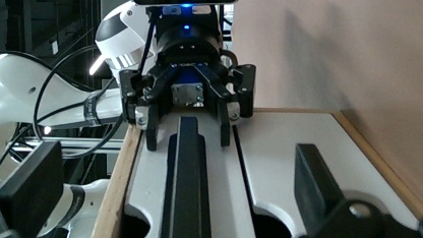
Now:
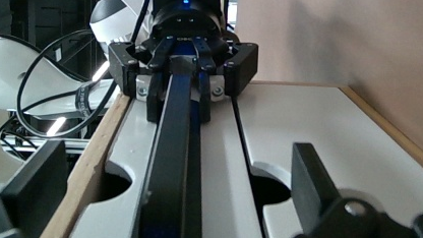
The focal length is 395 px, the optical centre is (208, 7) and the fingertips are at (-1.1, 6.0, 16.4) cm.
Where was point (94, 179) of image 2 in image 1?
[116, 225]
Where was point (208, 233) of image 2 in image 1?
out of view
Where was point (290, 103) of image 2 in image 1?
[286, 131]
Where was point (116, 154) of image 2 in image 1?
[133, 196]
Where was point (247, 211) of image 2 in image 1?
out of view
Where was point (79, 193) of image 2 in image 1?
out of view
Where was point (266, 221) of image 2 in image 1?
out of view
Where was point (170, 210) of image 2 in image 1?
out of view
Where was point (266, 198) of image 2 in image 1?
out of view
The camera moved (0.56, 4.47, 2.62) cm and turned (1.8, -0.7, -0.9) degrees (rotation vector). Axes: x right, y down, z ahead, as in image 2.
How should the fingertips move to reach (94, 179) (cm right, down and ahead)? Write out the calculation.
Same point in image 1: (116, 225)
Lens distortion: small
Without the rotation = (116, 225) rotated by (-1.8, 0.7, 0.9) degrees = (116, 239)
Disparity in y = 239 - 179 = 60 px
Pixels from centre = 239 - 7 = 232 px
Depth = (focal length × move down - pixels from centre × move ahead) / disparity = (395 × 4.47 - 232 × 2.62) / 60 = (1765.65 - 607.84) / 60 = 1157.81 / 60 = 19.3 cm
Right of the camera = (x - centre x) × depth / focal length = (94 - 208) × 19.3 / 395 = -5.6 cm
Down from the camera = (y - centre y) × depth / focal length = (179 - 7) × 19.3 / 395 = 8.4 cm
From the fingertips = (right, down, depth) - fingertips = (-5.6, 8.4, 19.3) - (-1.1, 6.0, 16.4) = (-4.5, 2.4, 2.9) cm
Between the fingers? no
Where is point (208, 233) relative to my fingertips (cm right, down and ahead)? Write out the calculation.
Same point in image 1: out of view, so can't triangulate
Depth by eye ≈ 16.2 cm
Right of the camera = (x - centre x) × depth / focal length = (208 - 208) × 16.2 / 395 = 0.0 cm
Down from the camera = (y - centre y) × depth / focal length = (233 - 7) × 16.2 / 395 = 9.3 cm
From the fingertips = (right, down, depth) - fingertips = (0.0, 9.3, 16.2) - (-1.1, 6.0, 16.4) = (1.1, 3.3, -0.2) cm
Between the fingers? no
